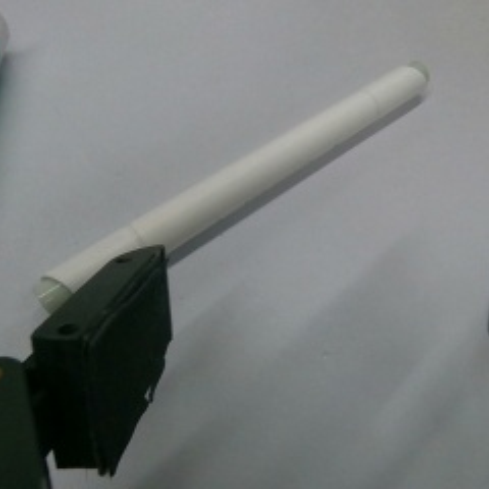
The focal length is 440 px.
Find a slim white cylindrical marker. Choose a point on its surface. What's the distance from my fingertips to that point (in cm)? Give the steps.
Where the fingertips would meet: at (323, 274), depth ≈ 11.4 cm
Slim white cylindrical marker: at (204, 204), depth ≈ 12.9 cm
Ahead = object depth - fingertip depth = 12.9 - 11.4 = 1.5 cm
Right of the fingertips ≈ -3.3 cm
Down from the fingertips ≈ -1.9 cm
Total distance = sqrt(ahead^2 + right^2 + down^2) = sqrt(1.5^2 + (-3.3)^2 + (-1.9)^2) = 4.1 cm
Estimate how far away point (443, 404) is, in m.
0.114
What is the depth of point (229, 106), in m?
0.161
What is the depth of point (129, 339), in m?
0.071
